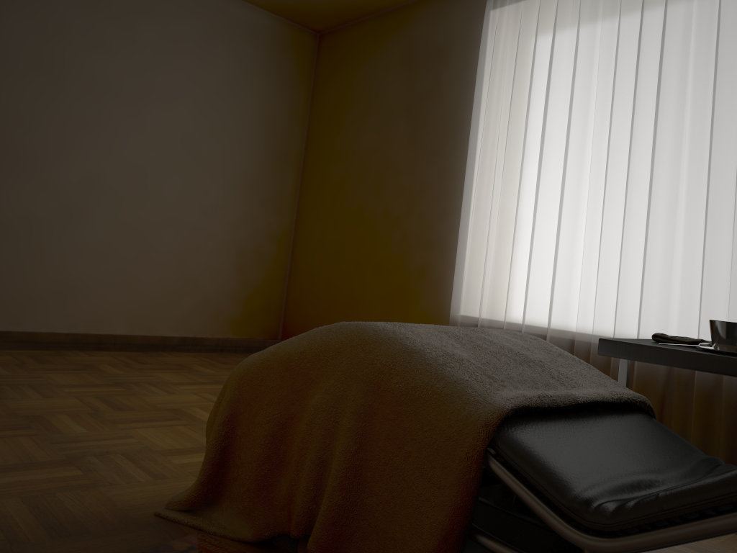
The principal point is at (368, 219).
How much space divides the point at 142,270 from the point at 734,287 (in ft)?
10.7

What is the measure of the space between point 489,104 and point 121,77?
2.26m

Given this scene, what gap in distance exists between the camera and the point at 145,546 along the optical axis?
1311 mm

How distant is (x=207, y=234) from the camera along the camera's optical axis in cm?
435

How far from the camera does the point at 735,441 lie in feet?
7.78

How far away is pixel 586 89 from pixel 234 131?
2.45 metres

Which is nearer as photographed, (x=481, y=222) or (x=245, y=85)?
(x=481, y=222)

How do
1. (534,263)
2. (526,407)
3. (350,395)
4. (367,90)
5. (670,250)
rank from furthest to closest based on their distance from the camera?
(367,90) > (534,263) > (670,250) > (350,395) > (526,407)

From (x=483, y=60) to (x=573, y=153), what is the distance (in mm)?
859

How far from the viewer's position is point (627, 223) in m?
2.78

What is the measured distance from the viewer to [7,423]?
2.09m

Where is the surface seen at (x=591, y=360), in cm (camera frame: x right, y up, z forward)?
(99, -62, 281)

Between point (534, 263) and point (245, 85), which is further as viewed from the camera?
point (245, 85)

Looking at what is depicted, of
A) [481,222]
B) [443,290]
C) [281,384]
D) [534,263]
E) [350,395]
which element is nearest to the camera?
[350,395]

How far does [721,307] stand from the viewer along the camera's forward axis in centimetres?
248

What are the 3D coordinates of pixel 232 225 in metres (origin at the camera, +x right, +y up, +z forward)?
(-0.96, -0.04, 4.48)

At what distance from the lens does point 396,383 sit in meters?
1.15

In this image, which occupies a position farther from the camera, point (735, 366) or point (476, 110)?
point (476, 110)

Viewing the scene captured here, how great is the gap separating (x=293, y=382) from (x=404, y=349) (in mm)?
313

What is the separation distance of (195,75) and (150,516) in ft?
10.9

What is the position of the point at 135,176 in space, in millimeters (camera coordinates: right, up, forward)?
(-1469, 273, 4012)

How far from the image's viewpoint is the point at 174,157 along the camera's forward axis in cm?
419

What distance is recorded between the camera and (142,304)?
4047mm
